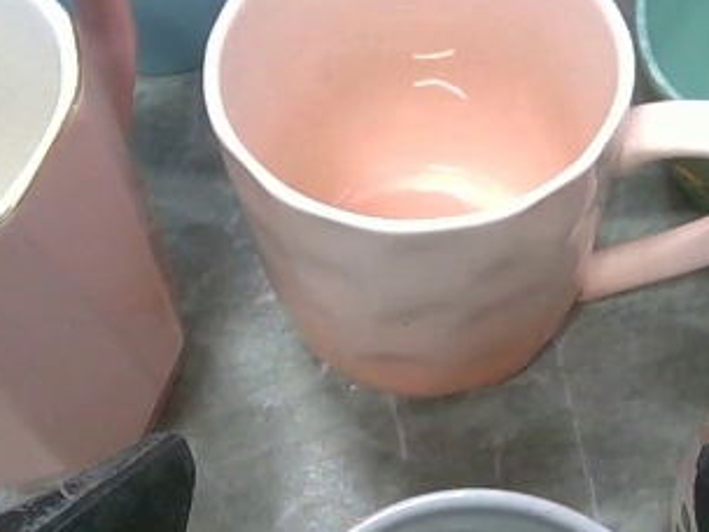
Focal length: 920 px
What is the Euclidean distance between the point at column 50, row 325 and the point at column 518, row 26, in cm? Answer: 12.5 centimeters.
How far does the point at column 285, row 509 lie from the point of view of this shot, in cm? Answer: 23.3 centimeters.
For the log: distance between the point at column 497, row 199 and the point at column 553, row 61, in cm? Answer: 6.0 centimeters.
Please compute the straight-line distance between the point at column 285, row 509 and the point at column 222, row 120. Report lengths in cm. Answer: 10.3 centimeters.
So how far away from us is the point at column 553, row 61 in this picture, in cm? Answer: 21.5 centimeters.
Does the point at column 518, row 26 lie farther from the camera than the point at column 50, row 325? Answer: Yes.
is the point at column 222, row 120 more distant from the lens than the point at column 497, row 199 Answer: No.
